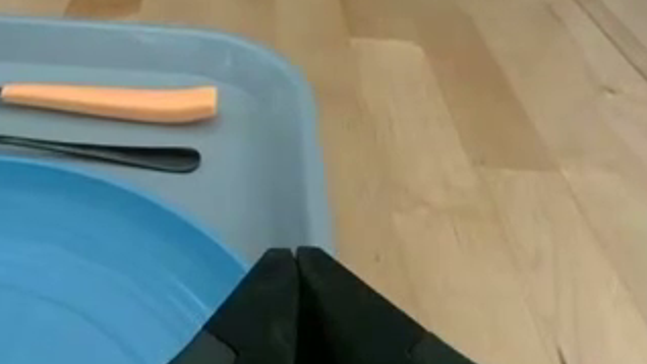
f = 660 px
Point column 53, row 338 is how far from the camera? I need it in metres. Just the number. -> 0.219
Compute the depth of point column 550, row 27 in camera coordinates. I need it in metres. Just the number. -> 0.502
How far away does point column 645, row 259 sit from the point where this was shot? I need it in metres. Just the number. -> 0.315
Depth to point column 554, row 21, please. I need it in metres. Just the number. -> 0.513
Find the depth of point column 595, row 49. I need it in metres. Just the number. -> 0.484
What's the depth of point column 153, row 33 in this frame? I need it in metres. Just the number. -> 0.367
